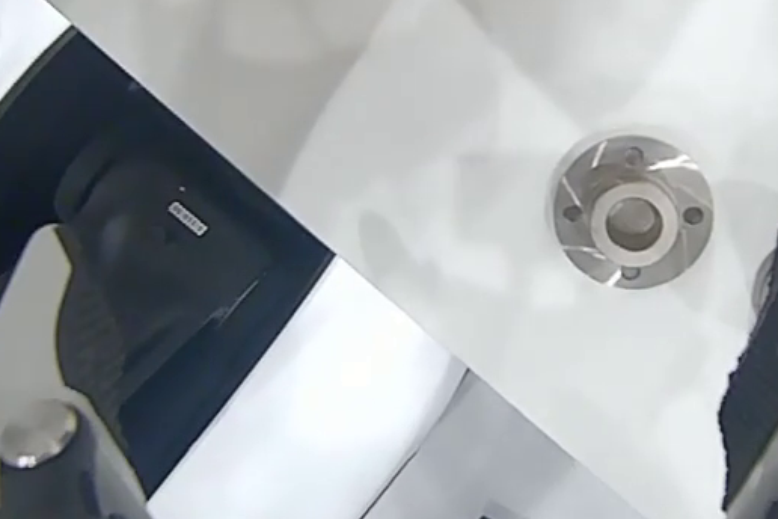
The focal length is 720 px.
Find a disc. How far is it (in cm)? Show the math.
Pixel: (635, 208)
Opposite edges: (548, 212), (713, 212)
Span in pixels = 713 − 548 = 165 px
Real span ≈ 6.0 cm
Distance from the camera = focal length × real span / span in pixels = 720 × 6.0 / 165 = 26.2 cm
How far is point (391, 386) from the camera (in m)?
0.595
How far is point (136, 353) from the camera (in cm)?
65.9
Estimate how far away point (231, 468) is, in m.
0.596
